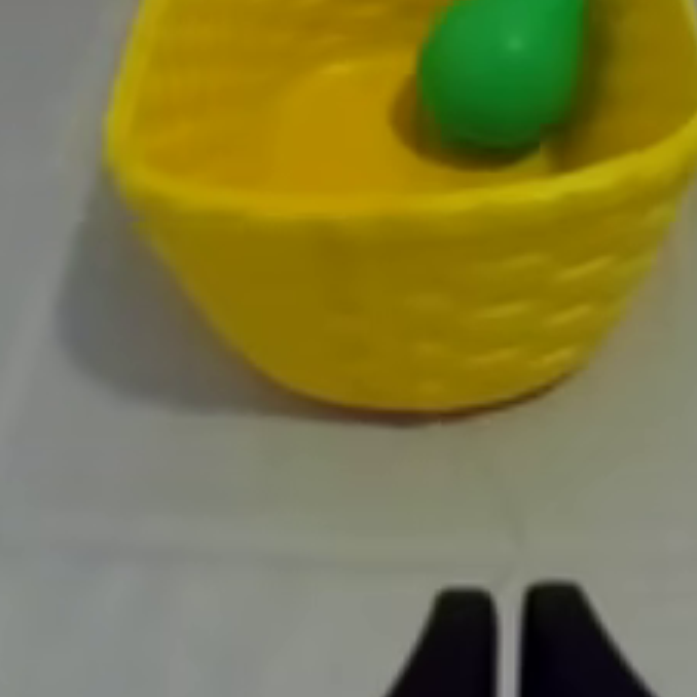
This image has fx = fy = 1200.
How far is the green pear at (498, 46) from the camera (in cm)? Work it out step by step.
Physical size ≈ 6.7 cm
Opposite edges: (427, 35), (588, 61)
Apparent size = √((588 − 427)² + (61 − 35)²) = 163 px
Depth = focal length × physical size / apparent size = 1200 × 6.7 / 163 = 49.3 cm
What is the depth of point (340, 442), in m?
0.422
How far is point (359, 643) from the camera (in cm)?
37.4
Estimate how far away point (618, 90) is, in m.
0.448
